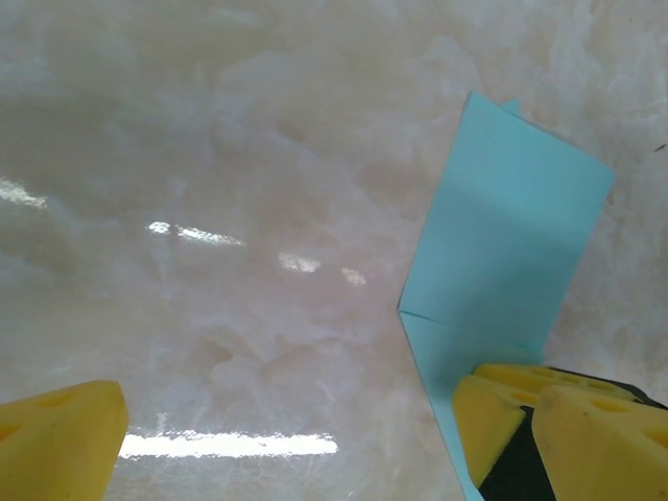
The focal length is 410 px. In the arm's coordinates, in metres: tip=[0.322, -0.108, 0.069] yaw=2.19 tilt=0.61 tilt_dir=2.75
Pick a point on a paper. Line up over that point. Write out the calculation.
Paper: at (520, 197)
Spot straight below the gripper: (245, 330)
Offset right in the picture ~ 0.136 m
Offset up in the picture ~ 0.046 m
Picture right, in the arm's axes = (cos(yaw), sin(yaw)) = (cos(2.19), sin(2.19)) = (-0.580, 0.814)
Picture up, in the arm's axes = (-sin(yaw), cos(yaw)) = (-0.814, -0.580)
Move = offset right * picture right + offset up * picture up = 0.136 * (-0.580, 0.814) + 0.046 * (-0.814, -0.580) = (-0.116, 0.084) m
New position = tip + move = (0.322, -0.108) + (-0.116, 0.084) = (0.206, -0.024) m
Distance to move = sqrt((-0.116)**2 + 0.084**2) = 0.143 m
Lined up before the move (within 0.02 m)? 0.143 >= 0.02, so no
